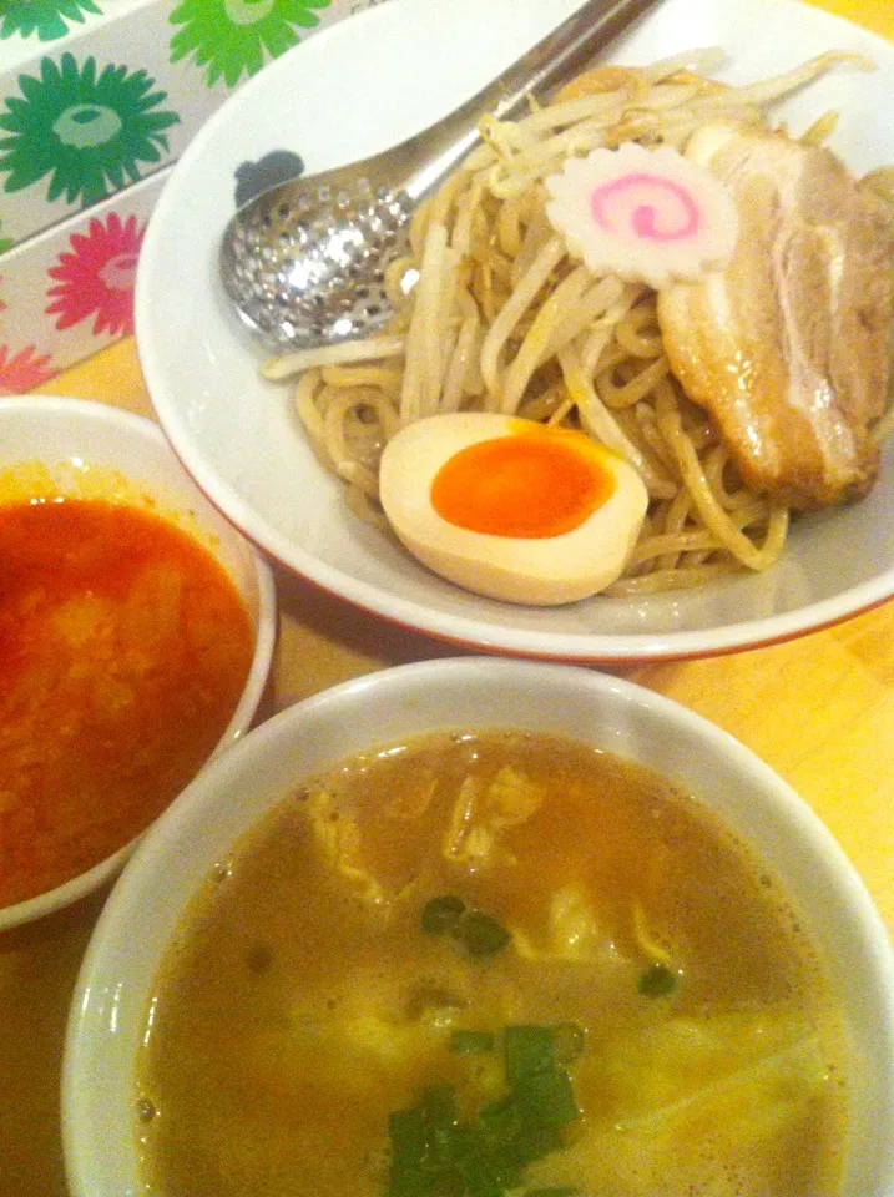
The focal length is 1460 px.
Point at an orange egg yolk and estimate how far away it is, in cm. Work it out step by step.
Location: (523, 485)
Endpoints: (432, 493), (614, 478)
Apparent size = √((614 - 432)² + (493 - 478)²) = 183 px
True size ≈ 3.8 cm
Distance = focal length × true size / apparent size = 1460 × 3.8 / 183 = 30.3 cm
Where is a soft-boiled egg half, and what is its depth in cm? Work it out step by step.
Location: (511, 505)
Endpoints: (379, 470), (636, 538)
Apparent size = √((636 - 379)² + (538 - 470)²) = 266 px
True size ≈ 5.4 cm
Distance = focal length × true size / apparent size = 1460 × 5.4 / 266 = 29.6 cm
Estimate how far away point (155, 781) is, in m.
0.298
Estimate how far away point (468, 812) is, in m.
0.280
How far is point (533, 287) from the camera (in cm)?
32.1
